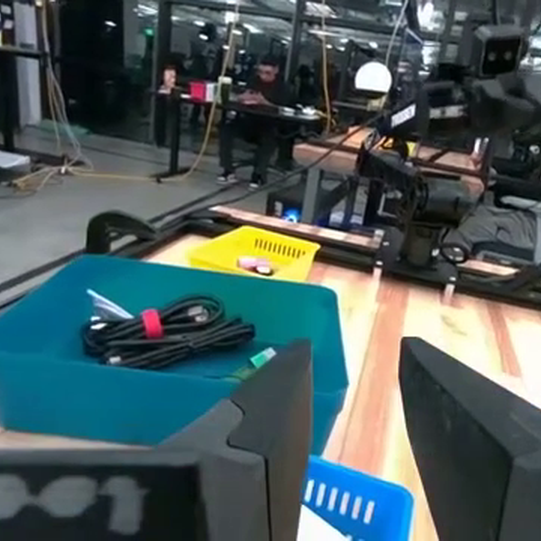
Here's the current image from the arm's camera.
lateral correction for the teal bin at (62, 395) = Left
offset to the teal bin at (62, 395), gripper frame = Left: 18.0 cm; down: 12.9 cm; forward: 17.7 cm
